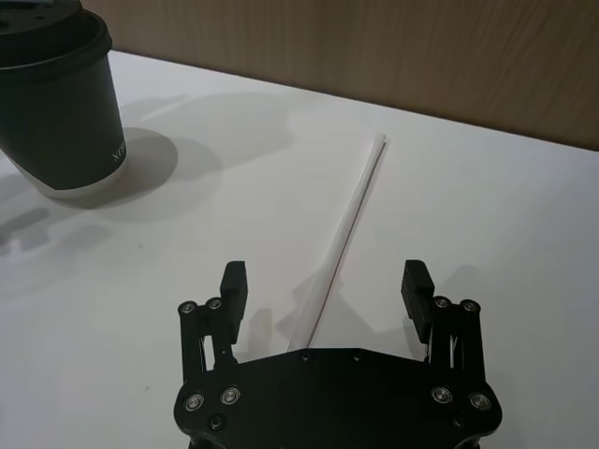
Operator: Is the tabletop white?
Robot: Yes, it's white
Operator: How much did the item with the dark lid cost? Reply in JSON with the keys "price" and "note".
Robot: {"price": null, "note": "The photo doesn't show what it cost."}
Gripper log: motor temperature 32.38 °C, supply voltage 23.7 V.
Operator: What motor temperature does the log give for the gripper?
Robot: The log gives a motor temperature of 32.38 °C.
Operator: How far does the surface at x=76, y=354 lie from the point of view of this shot? In metres, please.
Robot: About 0.181 m.
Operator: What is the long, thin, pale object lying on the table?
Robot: A straw, by the look of it
